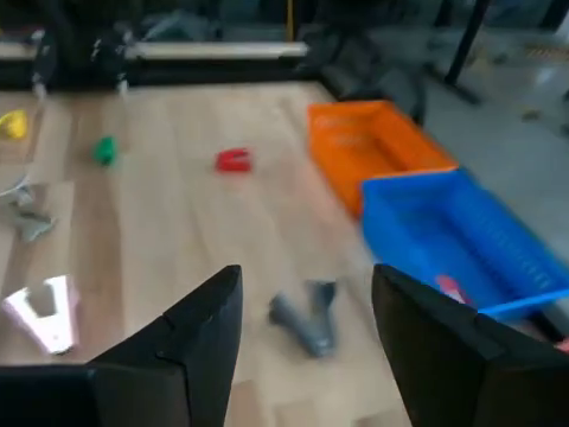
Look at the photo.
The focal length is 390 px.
Question: Give me the range from the camera to the spot at pixel (x=419, y=97). Give it in feet. Roughly is fine. Just the number.
Answer: 6

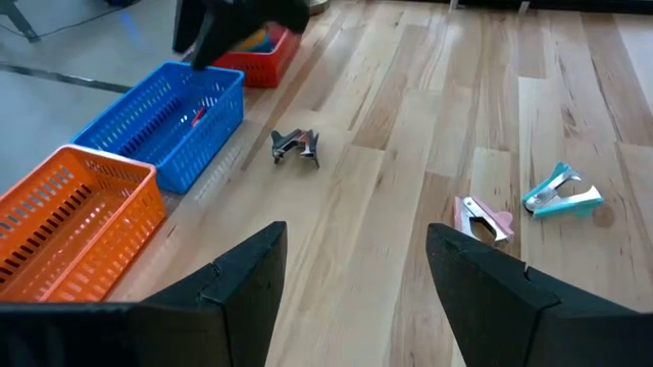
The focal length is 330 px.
Question: Give me the range from the camera to the spot at pixel (x=550, y=249). Give it in feet. Roughly is fine. Just the number.
Answer: 1

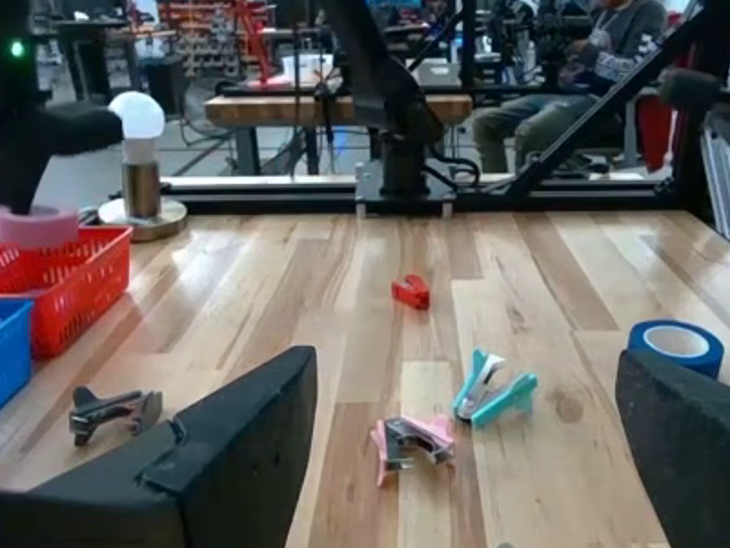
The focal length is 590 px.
Question: Give me the range from the camera to the spot at pixel (x=272, y=104). Give it in feet. Roughly is fine. Just the number.
Answer: 5

